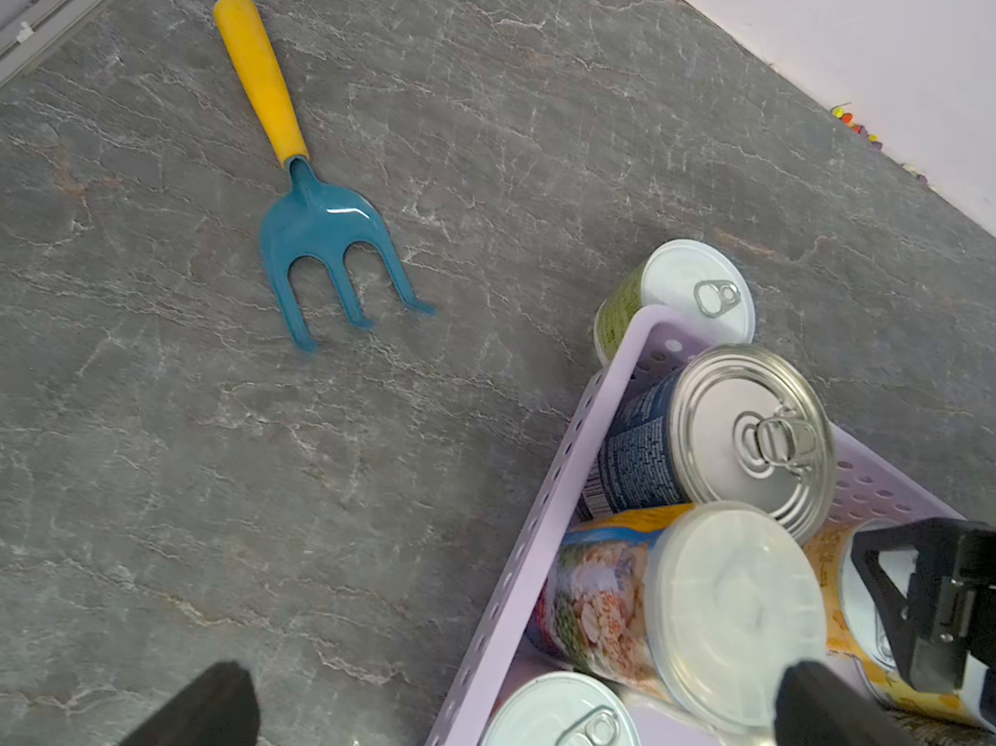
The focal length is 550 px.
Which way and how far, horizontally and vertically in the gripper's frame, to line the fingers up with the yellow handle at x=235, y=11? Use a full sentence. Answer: To center the yellow handle at x=235, y=11 on the tool axis, the gripper moves 15.8 cm left and 12.3 cm up.
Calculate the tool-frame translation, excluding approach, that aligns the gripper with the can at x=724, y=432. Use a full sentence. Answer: The in-plane displacement from the gripper axis to the can at x=724, y=432 amounts to 9.2 cm right and 3.5 cm down.
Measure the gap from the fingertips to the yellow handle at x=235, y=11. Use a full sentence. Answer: Right now, the yellow handle at x=235, y=11 is 37.3 cm from the gripper tips.
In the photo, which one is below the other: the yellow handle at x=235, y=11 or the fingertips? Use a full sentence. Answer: In the photo, the fingertips are below the yellow handle at x=235, y=11.
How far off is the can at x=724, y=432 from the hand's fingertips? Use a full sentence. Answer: From the fingertips, the distance to the can at x=724, y=432 comes to 16.7 cm.
